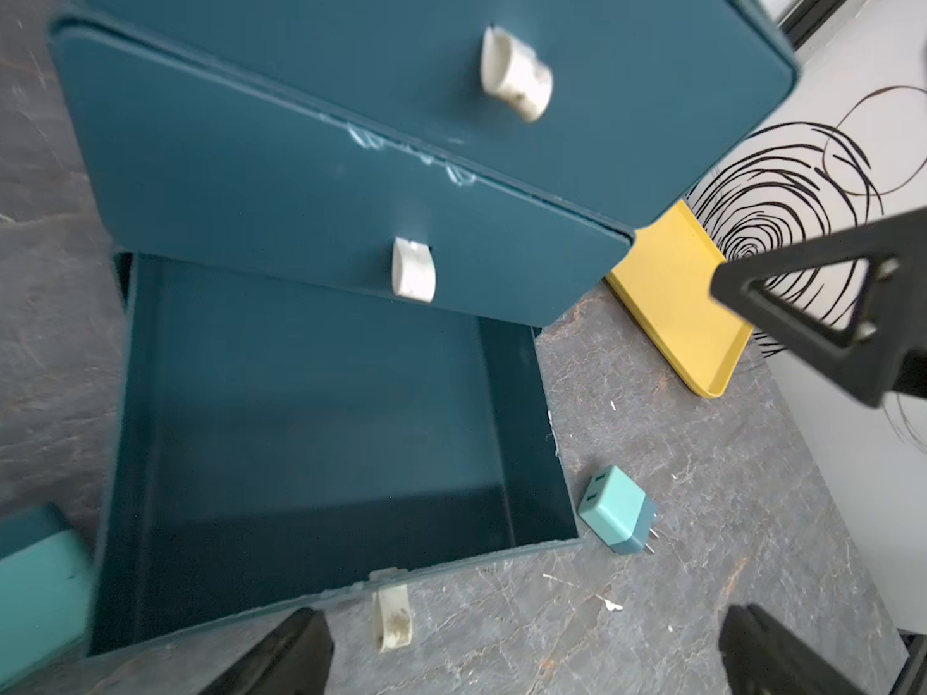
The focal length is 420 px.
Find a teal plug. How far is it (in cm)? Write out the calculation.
Location: (615, 504)
Edges: (600, 537), (644, 493)
Apparent size = sqrt((644 - 600)^2 + (537 - 493)^2) = 62 px
Real size: about 4.3 cm
Depth = focal length * real size / apparent size = 420 * 4.3 / 62 = 29.1 cm
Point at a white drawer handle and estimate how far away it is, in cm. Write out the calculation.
Location: (518, 80)
Edges: (481, 51), (549, 99)
Apparent size = sqrt((549 - 481)^2 + (99 - 51)^2) = 83 px
Real size: about 2.1 cm
Depth = focal length * real size / apparent size = 420 * 2.1 / 83 = 10.6 cm
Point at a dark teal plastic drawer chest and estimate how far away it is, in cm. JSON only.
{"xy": [337, 444], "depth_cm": 22.9}
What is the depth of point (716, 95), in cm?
13.6
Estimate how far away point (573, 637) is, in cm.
26.3
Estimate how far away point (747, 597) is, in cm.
36.8
